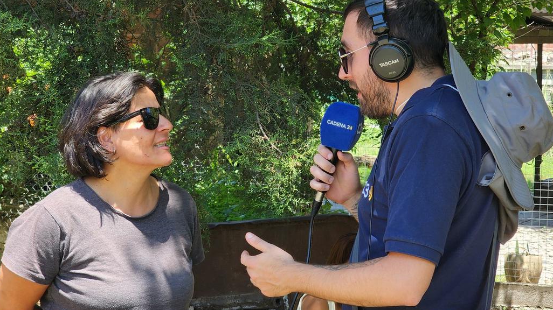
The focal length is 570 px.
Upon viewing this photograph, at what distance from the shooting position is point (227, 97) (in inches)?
122

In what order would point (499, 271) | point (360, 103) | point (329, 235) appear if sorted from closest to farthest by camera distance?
1. point (360, 103)
2. point (329, 235)
3. point (499, 271)

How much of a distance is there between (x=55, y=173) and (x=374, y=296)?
1.94 meters

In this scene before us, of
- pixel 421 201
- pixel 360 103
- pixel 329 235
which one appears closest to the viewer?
pixel 421 201

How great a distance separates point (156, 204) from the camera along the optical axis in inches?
106

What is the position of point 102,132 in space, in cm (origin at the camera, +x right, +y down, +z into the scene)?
(-77, -10, 256)

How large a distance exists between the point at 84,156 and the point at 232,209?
7.17ft

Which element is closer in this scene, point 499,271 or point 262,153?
point 262,153

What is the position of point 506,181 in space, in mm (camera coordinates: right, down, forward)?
(661, 77, 1637)

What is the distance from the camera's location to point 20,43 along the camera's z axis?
9.55 ft

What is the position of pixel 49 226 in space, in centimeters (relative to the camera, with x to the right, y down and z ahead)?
(-91, 29, 232)

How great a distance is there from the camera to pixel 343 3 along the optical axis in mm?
3993

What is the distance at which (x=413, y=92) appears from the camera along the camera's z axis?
188cm

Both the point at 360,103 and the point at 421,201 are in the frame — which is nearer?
the point at 421,201

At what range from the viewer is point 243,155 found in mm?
2969

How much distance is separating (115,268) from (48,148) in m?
0.90

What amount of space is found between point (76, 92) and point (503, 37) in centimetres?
371

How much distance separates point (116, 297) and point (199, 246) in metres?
0.60

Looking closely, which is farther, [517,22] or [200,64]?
[517,22]

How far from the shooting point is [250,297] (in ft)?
14.3

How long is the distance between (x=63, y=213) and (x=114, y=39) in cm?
110

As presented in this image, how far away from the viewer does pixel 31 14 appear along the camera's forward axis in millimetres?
3007

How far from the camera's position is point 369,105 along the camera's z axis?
2000 millimetres
